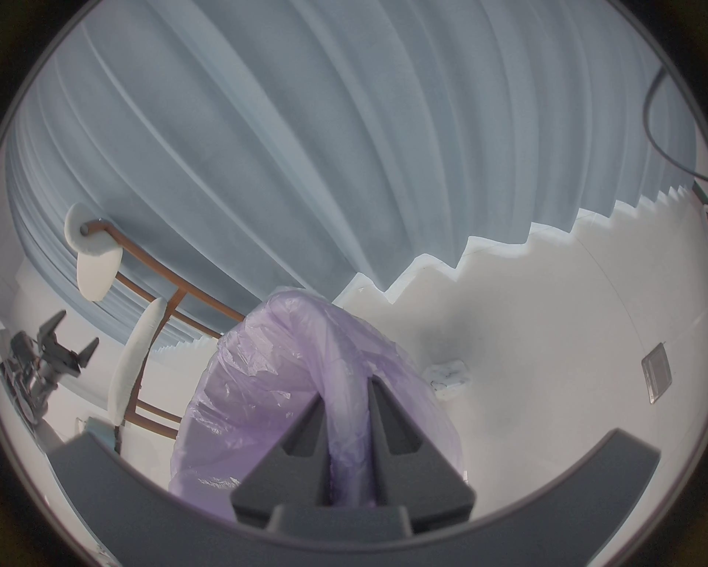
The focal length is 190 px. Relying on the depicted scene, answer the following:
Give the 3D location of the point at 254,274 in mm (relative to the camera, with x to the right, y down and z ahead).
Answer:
(-307, -32, 549)

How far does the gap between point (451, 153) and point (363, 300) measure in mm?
469

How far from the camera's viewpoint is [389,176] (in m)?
0.388

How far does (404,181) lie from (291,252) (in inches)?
12.76

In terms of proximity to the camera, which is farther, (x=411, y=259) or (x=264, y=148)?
(x=411, y=259)

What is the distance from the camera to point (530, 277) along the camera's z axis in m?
0.391

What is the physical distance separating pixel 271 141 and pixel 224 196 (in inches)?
5.87

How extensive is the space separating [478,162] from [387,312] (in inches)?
17.83

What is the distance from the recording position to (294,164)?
0.311 m

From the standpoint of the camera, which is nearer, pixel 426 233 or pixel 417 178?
pixel 417 178

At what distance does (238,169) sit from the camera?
12.78 inches

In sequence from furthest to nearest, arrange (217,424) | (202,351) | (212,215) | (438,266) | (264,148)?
(202,351), (438,266), (212,215), (264,148), (217,424)

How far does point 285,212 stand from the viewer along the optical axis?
427mm

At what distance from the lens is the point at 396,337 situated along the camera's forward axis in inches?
19.47

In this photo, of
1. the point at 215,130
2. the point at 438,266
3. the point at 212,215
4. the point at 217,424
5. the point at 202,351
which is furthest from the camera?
the point at 202,351

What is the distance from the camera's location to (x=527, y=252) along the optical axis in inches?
16.73

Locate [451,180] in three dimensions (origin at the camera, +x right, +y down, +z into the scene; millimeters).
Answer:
(195, -206, 324)

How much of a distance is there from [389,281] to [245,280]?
1.425 feet

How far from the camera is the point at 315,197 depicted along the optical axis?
339mm

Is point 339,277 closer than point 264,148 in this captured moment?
No

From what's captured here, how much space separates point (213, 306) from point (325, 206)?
18.62 inches

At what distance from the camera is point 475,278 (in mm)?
475

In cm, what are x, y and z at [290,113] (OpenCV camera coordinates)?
(-9.9, -26.5, 22.4)
